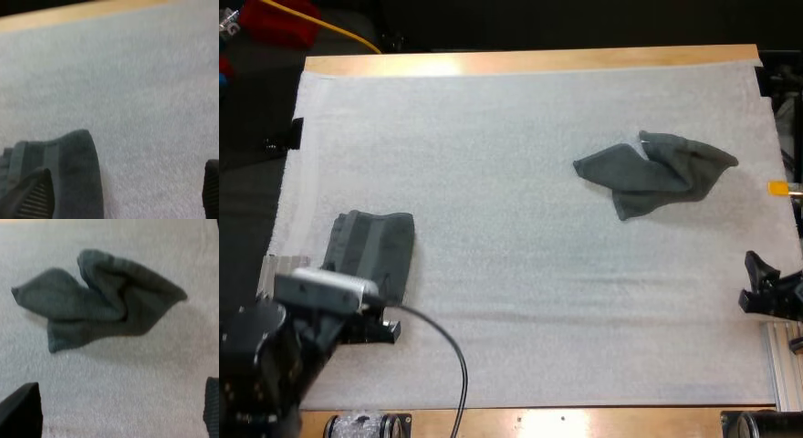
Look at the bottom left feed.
please estimate depth for the crumpled towel located at (100,301)
Answer: 42.3 cm.
Depth to point (90,249), please.
Answer: 57.5 cm.
Which of point (149,410) and point (43,265) is at the front, depth-wise?
Answer: Point (149,410).
distance the crumpled towel located at (100,301) and point (74,340)
Answer: 7.6 cm.
Point (35,357) further away than point (215,391)? (Y/N)
Answer: Y.
Point (45,348) — depth?
Answer: 45.9 cm.
Quick one: depth of point (74,340)?
Answer: 44.2 cm.
If I drew a straight line from point (149,410) to point (90,249), how long would it be?
Answer: 34.9 cm.
